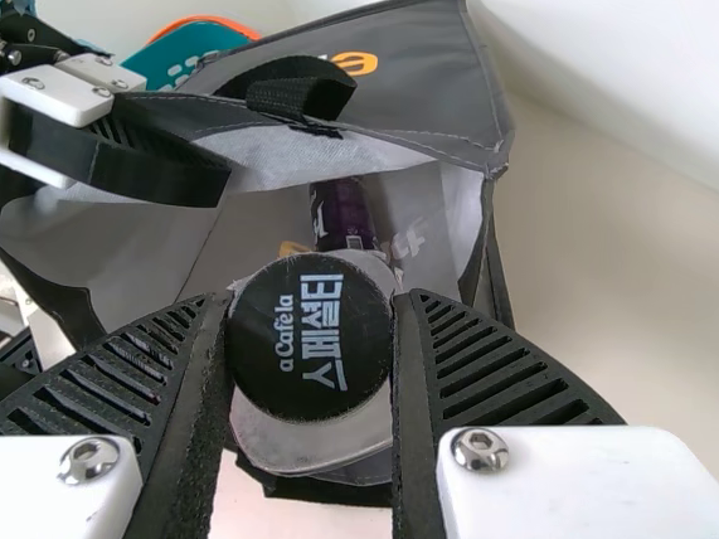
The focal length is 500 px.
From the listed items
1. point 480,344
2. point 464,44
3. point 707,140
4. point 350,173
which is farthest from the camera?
point 707,140

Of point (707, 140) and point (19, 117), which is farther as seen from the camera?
point (707, 140)

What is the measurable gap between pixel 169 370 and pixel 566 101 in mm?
496

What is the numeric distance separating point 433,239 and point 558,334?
0.413 feet

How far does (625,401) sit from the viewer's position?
14.23 inches

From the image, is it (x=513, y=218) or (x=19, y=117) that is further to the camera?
(x=513, y=218)

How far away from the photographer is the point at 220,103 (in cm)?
22.5

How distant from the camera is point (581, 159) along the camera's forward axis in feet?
1.557

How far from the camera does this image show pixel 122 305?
288 mm

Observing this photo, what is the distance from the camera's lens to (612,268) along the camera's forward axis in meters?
0.413

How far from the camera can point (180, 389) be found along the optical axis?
3.29 inches

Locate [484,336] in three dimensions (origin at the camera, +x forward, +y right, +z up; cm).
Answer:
(10.1, 2.5, -1.4)

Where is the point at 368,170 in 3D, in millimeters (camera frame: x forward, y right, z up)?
(249, 4, 50)

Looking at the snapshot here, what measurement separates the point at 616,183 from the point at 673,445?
444mm

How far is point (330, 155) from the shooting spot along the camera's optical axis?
0.243m

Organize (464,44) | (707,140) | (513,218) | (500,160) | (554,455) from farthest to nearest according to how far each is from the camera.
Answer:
(513,218), (707,140), (464,44), (500,160), (554,455)

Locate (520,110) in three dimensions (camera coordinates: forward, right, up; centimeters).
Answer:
(52.7, 17.1, 16.9)

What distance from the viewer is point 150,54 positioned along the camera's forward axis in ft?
2.364

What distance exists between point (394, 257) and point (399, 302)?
1.059 ft

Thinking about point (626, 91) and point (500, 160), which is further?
point (626, 91)

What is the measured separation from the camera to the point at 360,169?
248 mm

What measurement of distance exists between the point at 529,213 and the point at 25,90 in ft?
1.303

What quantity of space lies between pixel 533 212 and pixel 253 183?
29.7 centimetres
